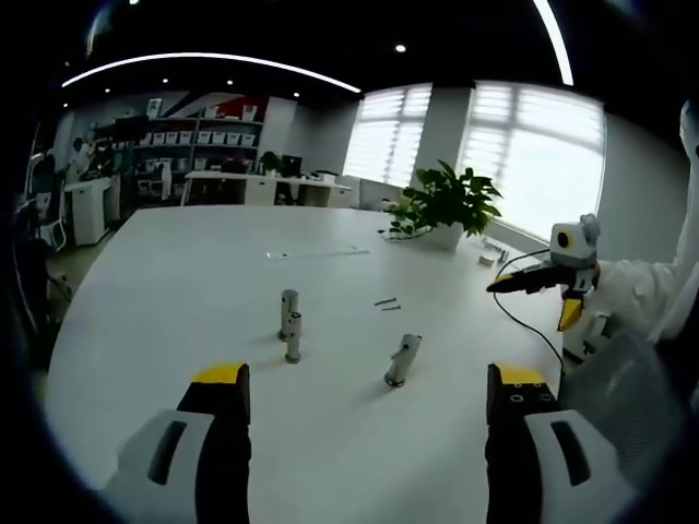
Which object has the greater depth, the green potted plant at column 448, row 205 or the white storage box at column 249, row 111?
white storage box
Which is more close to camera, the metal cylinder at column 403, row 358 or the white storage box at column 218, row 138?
metal cylinder
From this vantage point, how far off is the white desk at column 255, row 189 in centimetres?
247.3
